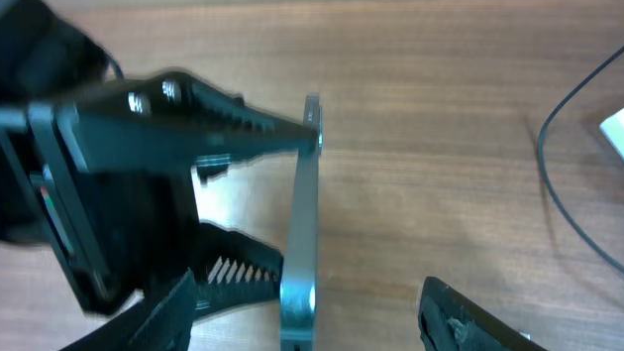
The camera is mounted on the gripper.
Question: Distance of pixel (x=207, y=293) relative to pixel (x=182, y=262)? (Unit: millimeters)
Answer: Roughly 28 millimeters.

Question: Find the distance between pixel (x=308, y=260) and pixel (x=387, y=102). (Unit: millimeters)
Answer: They're about 351 millimeters apart.

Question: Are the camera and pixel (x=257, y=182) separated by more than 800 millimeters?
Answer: No

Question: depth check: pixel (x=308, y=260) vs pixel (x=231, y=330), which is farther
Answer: Pixel (x=231, y=330) is the more distant one.

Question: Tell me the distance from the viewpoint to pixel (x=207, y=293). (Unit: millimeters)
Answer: Maybe 143 millimeters.

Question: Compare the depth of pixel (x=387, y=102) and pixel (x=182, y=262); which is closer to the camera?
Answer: Pixel (x=182, y=262) is closest.

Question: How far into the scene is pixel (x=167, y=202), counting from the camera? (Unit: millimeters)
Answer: 161 millimeters or so.

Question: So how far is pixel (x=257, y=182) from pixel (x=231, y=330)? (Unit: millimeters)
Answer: It's about 158 millimeters.

